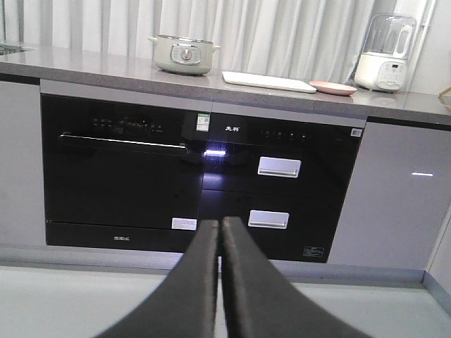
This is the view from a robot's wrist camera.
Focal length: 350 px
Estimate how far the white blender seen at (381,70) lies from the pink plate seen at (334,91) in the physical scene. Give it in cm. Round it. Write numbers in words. Forty-three centimetres.
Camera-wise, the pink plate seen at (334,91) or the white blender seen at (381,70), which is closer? The pink plate.
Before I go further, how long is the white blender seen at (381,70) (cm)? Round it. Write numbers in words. Thirty-six centimetres.
